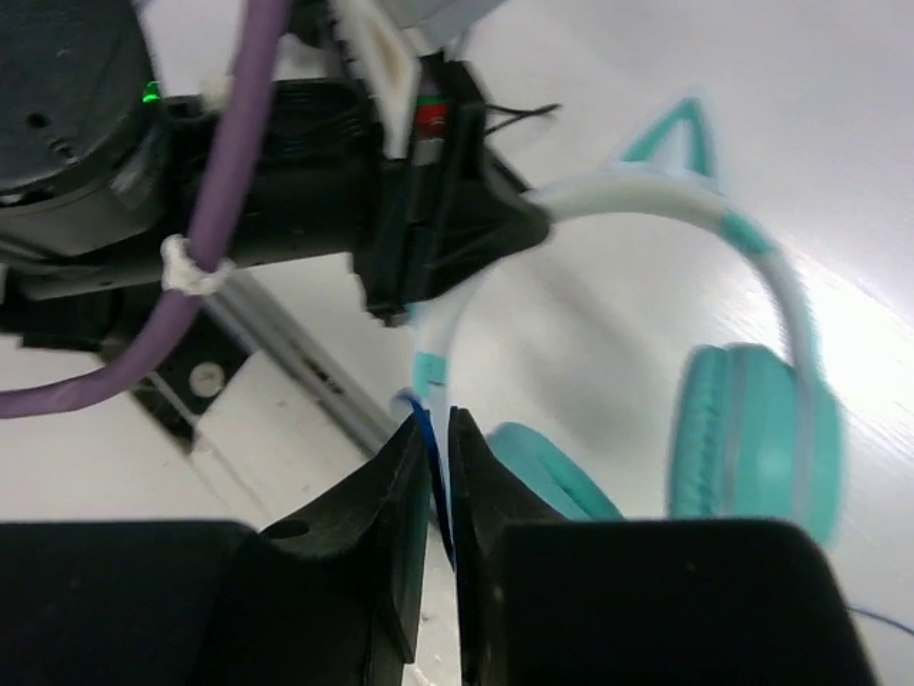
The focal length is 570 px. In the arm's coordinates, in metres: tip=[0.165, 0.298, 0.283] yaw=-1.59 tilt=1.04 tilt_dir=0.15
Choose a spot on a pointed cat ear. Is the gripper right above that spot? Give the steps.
Pointed cat ear: pixel (674, 146)
Spot straight below the gripper: (555, 426)
Offset right in the picture ≈ 0.074 m
Offset up in the picture ≈ 0.114 m
Picture right, in the arm's axes = (cos(yaw), sin(yaw)) = (cos(-1.59), sin(-1.59)) = (-0.019, -1.000)
Picture up, in the arm's axes = (-sin(yaw), cos(yaw)) = (1.000, -0.019)
Move = offset right × picture right + offset up × picture up = 0.074 × (-0.019, -1.000) + 0.114 × (1.000, -0.019) = (0.113, -0.076) m
Target = tip + move = (0.165, 0.298) + (0.113, -0.076) = (0.278, 0.222) m
Length of the move = √(0.113² + (-0.076)²) = 0.136 m
Lined up (within 0.02 m)? 0.136 ≥ 0.02, so no
